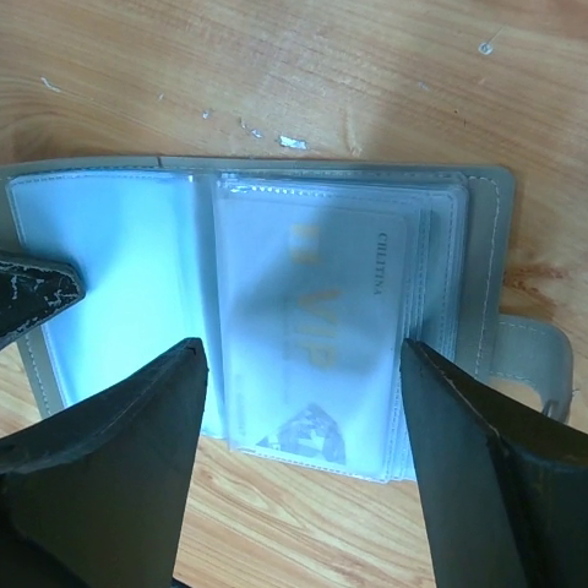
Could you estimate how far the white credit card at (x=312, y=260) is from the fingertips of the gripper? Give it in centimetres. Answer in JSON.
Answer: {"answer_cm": 2.8}
